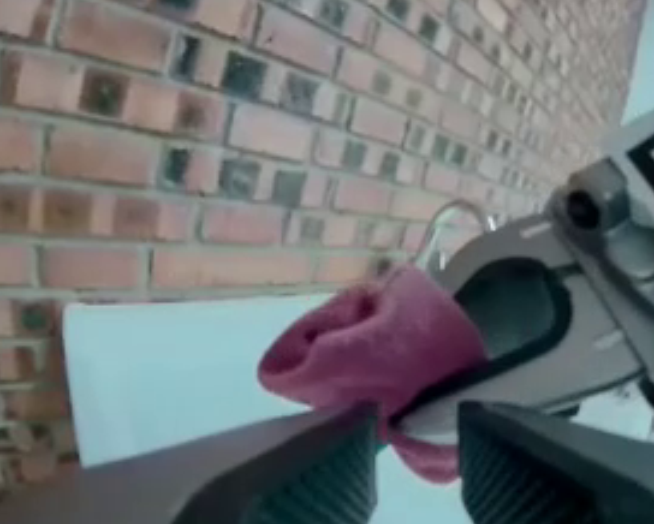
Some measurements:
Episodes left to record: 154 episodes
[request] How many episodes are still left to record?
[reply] There are 154 episodes left to record.
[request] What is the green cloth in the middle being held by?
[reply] The cloth is pink, not green.
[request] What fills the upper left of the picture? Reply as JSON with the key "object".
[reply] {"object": "brick wall"}
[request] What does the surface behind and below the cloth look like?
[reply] It is a smooth, plain, pale white surface with a slight blue tint.
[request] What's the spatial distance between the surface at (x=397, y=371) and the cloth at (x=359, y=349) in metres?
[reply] 0.018 m.
